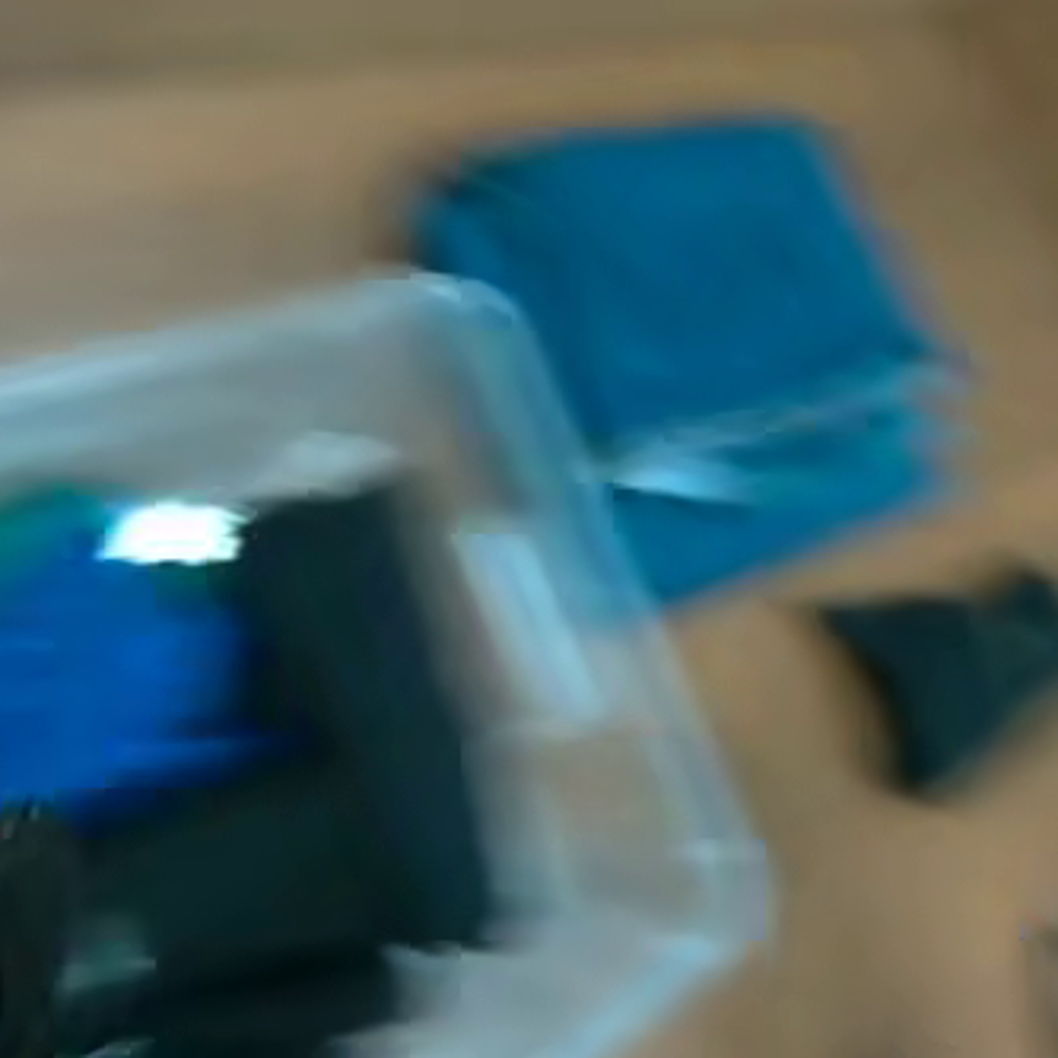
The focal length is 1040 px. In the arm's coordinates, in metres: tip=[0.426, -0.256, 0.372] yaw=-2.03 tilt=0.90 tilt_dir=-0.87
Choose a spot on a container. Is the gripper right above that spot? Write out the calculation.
Container: at (262, 401)
Going straight down, the gripper lands at: (168, 860)
Gap right in the picture ≈ 0.015 m
Gap up in the picture ≈ 0.177 m
Picture right, in the arm's axes = (cos(yaw), sin(yaw)) = (cos(-2.03), sin(-2.03)) = (-0.443, -0.896)
Picture up, in the arm's axes = (-sin(yaw), cos(yaw)) = (0.896, -0.443)
Move = gap right · picture right + gap up · picture up = 0.015 · (-0.443, -0.896) + 0.177 · (0.896, -0.443) = (0.152, -0.092) m
Target = tip + move = (0.426, -0.256) + (0.152, -0.092) = (0.578, -0.348) m
Distance to move = √(0.152² + (-0.092)²) = 0.178 m
Lined up (within 0.02 m)? 0.178 ≥ 0.02, so no
